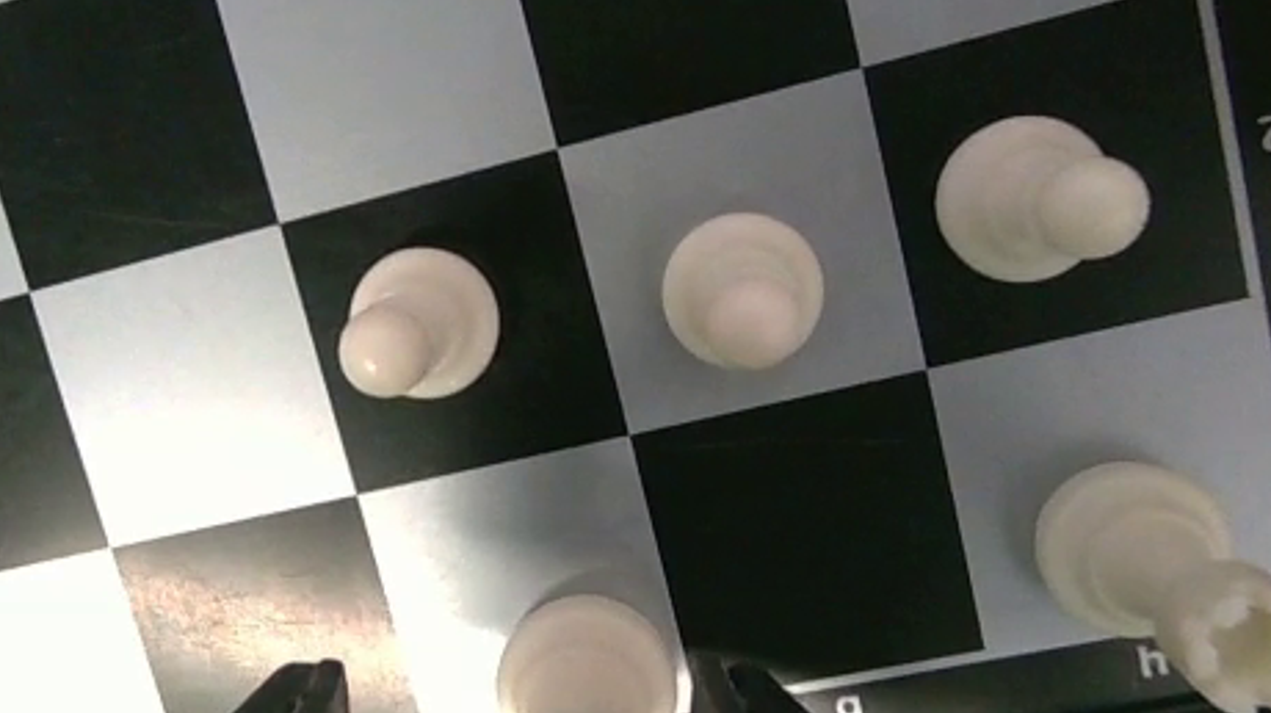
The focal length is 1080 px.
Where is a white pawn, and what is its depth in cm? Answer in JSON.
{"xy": [741, 294], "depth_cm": 9.1}
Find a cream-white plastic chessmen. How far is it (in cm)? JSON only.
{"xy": [1134, 556], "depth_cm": 9.9}
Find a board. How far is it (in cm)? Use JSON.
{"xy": [78, 12], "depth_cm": 11.8}
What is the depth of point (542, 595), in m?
0.12
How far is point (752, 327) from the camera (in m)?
0.09
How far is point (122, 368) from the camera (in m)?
0.12
